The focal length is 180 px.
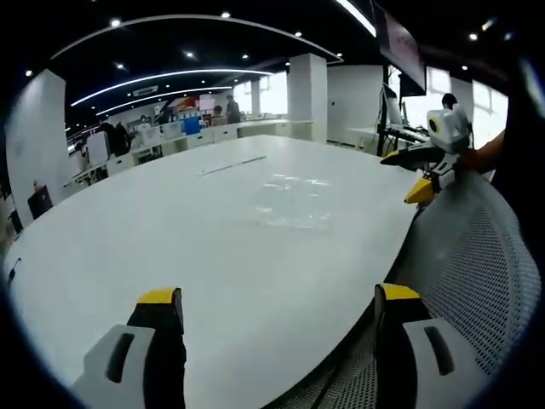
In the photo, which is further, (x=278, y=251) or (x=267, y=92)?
(x=267, y=92)

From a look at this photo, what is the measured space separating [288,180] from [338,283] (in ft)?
1.14

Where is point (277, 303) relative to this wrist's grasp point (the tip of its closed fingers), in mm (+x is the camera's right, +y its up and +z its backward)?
(2, -62, -60)

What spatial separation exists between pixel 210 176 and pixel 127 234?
337 millimetres

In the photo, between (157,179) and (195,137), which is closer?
(157,179)

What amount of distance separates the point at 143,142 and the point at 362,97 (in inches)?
195.88

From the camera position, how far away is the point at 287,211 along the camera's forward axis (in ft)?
1.18

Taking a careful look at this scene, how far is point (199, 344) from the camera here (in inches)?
5.19

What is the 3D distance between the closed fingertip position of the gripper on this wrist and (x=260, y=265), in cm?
12.0

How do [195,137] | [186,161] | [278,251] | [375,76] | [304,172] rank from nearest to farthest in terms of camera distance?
[278,251] < [304,172] < [186,161] < [195,137] < [375,76]

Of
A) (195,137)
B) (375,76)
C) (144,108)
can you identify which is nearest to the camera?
(195,137)

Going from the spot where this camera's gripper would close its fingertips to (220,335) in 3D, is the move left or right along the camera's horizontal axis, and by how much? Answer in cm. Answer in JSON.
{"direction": "left", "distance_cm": 5.7}

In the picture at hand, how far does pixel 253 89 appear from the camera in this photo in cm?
514.4

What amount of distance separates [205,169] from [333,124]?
198.66 inches

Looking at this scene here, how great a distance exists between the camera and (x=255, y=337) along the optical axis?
14.6 cm

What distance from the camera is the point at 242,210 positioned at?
36.7 cm

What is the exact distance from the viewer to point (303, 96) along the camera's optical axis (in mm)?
3927

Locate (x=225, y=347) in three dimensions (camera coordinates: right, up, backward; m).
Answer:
(-0.053, -0.143, -0.134)

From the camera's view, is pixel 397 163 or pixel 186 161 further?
pixel 186 161

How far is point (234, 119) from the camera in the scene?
4022 mm

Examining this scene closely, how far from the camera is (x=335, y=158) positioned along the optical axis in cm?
72.8

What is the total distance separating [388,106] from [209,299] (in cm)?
110.4

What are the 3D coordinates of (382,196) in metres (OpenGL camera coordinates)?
(0.268, 0.022, -0.404)

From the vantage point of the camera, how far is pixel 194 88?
184.95 inches

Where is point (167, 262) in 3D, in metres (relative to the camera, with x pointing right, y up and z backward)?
(-0.173, -0.089, -0.235)

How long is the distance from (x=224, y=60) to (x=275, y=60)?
4.992 ft

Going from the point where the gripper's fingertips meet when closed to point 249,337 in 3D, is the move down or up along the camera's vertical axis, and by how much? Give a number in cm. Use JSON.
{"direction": "down", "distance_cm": 8.5}
